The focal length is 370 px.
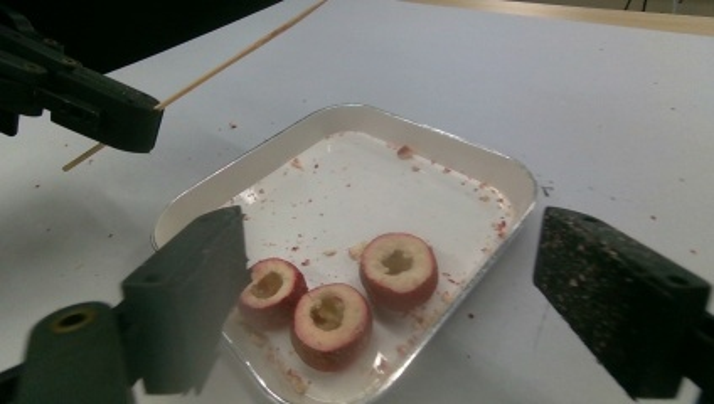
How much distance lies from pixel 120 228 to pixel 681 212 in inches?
11.44

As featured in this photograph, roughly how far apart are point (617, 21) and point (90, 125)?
0.443m

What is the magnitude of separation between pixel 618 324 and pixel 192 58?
461 mm

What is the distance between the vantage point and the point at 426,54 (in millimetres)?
323

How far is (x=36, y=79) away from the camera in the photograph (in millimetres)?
143

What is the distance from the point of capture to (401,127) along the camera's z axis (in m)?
0.221

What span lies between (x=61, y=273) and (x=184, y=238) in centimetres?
17.0

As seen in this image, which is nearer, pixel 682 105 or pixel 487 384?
pixel 487 384

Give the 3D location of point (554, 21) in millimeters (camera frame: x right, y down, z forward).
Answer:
(182, -167, 332)

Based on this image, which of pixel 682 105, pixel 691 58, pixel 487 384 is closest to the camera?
pixel 487 384

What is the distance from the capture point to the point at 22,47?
0.150 meters

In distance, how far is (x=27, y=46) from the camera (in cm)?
15.2

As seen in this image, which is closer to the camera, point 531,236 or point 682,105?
point 531,236

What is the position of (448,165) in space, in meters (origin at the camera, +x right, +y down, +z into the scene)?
(0.052, -0.021, 0.204)

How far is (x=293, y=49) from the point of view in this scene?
0.383 m

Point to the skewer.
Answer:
(243, 53)

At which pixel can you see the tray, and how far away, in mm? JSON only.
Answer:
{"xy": [506, 180], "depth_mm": 180}

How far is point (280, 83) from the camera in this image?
328mm

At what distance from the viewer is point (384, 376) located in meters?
0.129
